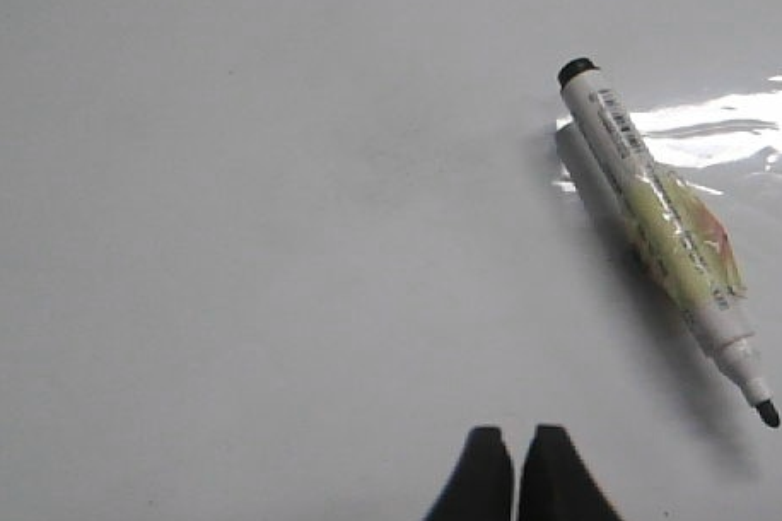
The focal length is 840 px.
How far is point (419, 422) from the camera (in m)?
0.258
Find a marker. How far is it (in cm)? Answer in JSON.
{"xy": [680, 240], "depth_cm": 25.2}
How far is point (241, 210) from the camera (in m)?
0.285
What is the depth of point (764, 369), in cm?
26.4
